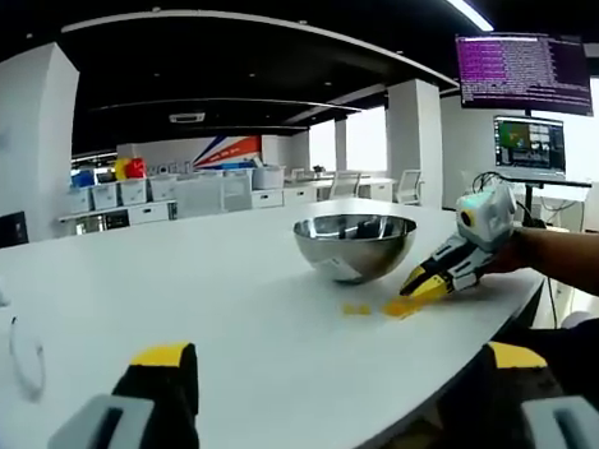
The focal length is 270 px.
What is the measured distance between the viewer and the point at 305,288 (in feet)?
1.348

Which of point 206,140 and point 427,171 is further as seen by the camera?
point 206,140

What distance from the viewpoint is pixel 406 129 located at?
4365 millimetres

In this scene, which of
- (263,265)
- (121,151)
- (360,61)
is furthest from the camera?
(121,151)

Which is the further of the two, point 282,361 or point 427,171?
point 427,171

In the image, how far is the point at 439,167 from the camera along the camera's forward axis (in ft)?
14.680

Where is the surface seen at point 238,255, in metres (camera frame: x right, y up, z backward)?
(-0.140, -0.070, -0.601)

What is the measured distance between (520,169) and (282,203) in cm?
232.6

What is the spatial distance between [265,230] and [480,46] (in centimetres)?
113.2

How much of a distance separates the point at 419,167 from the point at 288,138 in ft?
10.991

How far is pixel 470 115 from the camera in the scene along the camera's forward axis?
13.035 feet

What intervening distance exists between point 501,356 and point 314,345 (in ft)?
0.726

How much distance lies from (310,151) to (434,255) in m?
6.043

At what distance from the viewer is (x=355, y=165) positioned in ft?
18.403

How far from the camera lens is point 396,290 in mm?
375

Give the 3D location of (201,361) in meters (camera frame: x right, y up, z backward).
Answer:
(-0.107, -0.141, -0.242)

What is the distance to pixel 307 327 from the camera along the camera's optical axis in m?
0.303

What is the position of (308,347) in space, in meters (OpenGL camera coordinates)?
(0.006, -0.129, -0.264)

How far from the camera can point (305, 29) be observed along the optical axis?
263.2 centimetres

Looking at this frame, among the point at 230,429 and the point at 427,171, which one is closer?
the point at 230,429

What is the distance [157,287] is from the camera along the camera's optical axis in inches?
16.83

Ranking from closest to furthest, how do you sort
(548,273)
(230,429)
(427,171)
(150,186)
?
(230,429)
(548,273)
(150,186)
(427,171)

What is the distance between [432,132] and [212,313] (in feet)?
16.414
